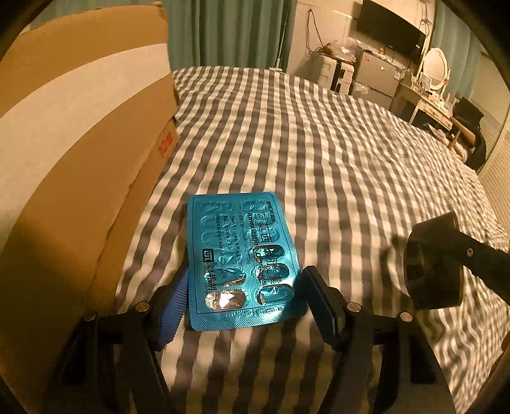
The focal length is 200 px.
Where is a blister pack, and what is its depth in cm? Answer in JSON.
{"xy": [241, 250], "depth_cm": 11.6}
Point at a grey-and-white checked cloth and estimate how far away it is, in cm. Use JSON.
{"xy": [353, 175], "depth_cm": 17.8}
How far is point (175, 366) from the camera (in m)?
0.082
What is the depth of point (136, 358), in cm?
4.5
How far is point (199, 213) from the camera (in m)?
0.128
